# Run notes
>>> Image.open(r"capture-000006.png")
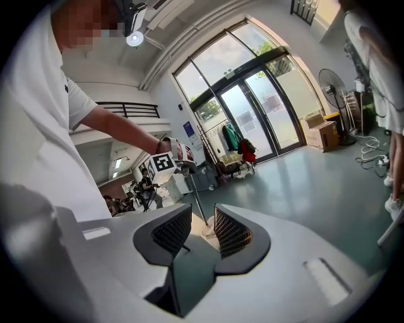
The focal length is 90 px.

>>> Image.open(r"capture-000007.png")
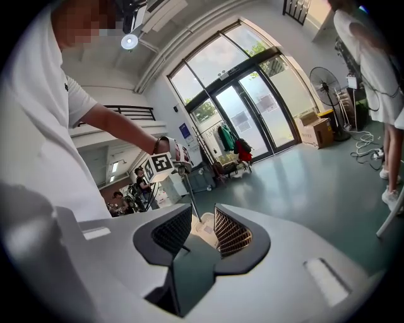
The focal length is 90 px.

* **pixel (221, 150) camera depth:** 2.20 m
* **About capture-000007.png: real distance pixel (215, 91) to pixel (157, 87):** 1.97 m
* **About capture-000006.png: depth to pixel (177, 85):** 2.53 m
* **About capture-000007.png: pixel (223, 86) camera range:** 2.07 m
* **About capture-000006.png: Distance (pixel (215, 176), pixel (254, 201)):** 1.24 m
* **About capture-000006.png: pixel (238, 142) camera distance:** 2.04 m
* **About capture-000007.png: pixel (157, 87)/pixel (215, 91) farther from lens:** pixel (157, 87)
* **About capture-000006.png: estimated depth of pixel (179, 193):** 2.98 m
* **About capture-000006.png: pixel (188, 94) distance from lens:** 2.60 m
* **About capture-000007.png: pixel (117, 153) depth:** 2.46 m
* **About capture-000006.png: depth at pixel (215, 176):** 2.31 m
